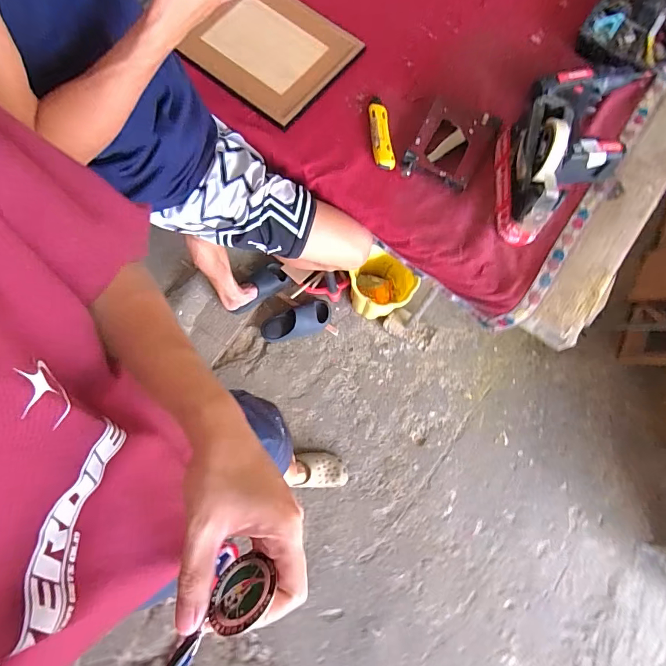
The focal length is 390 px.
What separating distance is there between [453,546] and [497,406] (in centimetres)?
47.2

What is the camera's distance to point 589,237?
2.226 feet

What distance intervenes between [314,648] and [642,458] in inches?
46.53

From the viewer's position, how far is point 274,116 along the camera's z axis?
70.5cm

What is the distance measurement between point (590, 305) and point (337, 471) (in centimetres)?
88.0

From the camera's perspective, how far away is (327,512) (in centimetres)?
126.7

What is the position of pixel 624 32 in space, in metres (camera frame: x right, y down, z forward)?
(0.553, -0.571, 0.748)

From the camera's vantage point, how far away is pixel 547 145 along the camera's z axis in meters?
0.609

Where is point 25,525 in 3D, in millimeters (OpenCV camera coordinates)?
(-186, 117, 238)

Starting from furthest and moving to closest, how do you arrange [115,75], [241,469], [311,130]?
[311,130], [115,75], [241,469]

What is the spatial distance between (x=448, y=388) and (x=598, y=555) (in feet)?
2.204

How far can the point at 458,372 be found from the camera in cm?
138.4

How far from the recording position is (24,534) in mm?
239

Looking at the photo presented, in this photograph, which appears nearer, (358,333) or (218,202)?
(218,202)

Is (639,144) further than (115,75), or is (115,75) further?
(639,144)

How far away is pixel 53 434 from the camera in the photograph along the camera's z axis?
0.238 m

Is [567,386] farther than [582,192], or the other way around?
[567,386]

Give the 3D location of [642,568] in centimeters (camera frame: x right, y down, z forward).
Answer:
(97.6, 74.2, 124.3)

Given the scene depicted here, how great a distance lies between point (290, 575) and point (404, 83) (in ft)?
2.604

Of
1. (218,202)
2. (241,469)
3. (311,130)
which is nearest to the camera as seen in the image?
(241,469)

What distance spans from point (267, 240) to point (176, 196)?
160mm

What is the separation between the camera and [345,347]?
4.589 feet

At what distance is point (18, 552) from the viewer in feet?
0.768
